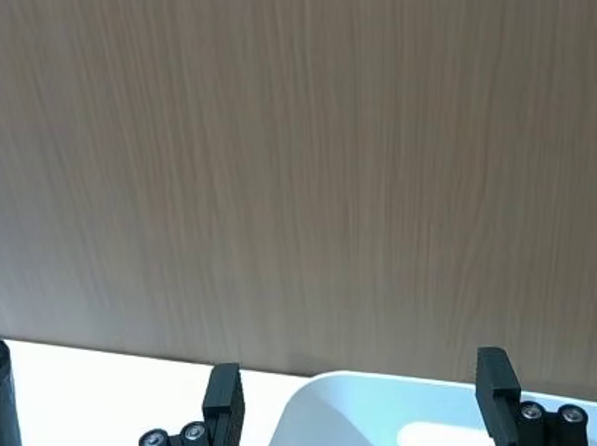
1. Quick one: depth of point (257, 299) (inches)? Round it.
Around 18 in.
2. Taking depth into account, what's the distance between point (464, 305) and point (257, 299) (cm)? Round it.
It comes to 16 cm.
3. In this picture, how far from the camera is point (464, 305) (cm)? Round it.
Looks like 41 cm.
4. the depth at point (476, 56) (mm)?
The depth is 319 mm.
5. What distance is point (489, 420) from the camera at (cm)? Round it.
The depth is 14 cm.
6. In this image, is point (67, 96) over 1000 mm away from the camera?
no
